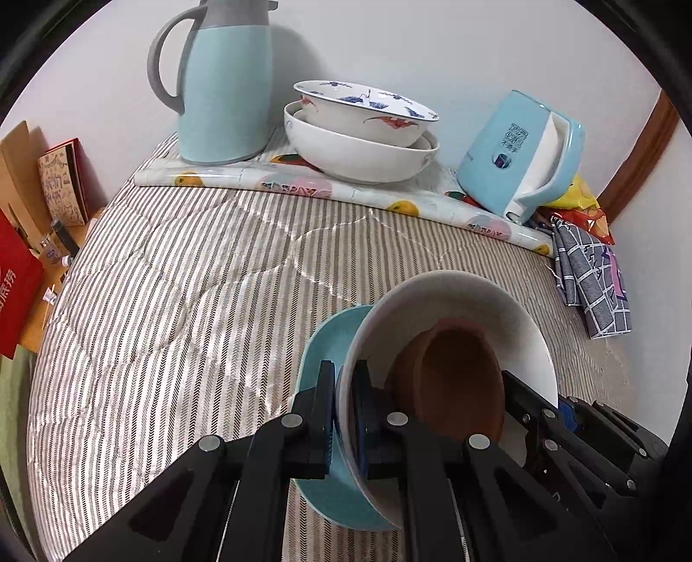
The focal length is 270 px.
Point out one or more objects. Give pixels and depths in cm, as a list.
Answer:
- brown bowl [454, 376]: 12.6 cm
- white bowl [454, 298]: 12.7 cm
- teal plate [319, 346]: 15.7 cm

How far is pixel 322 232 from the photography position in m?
0.251

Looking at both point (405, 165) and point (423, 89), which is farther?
point (423, 89)

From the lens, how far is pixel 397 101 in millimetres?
298

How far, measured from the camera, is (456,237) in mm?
295

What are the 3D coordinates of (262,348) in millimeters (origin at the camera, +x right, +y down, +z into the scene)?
(-57, 34, 184)

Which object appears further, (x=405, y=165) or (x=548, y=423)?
(x=405, y=165)

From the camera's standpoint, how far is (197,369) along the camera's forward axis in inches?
6.48

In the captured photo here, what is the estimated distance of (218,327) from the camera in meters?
0.184

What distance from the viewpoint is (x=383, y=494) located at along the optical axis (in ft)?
0.260

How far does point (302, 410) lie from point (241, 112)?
1.025 ft

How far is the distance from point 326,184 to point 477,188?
232 millimetres

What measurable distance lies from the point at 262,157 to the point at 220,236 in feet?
0.491

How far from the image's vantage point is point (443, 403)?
0.121 metres

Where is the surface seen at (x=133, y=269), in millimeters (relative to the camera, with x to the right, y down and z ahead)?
(-192, -28, 189)

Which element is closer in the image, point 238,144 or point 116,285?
point 116,285

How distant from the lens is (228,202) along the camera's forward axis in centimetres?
25.0

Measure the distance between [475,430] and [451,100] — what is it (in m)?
0.455
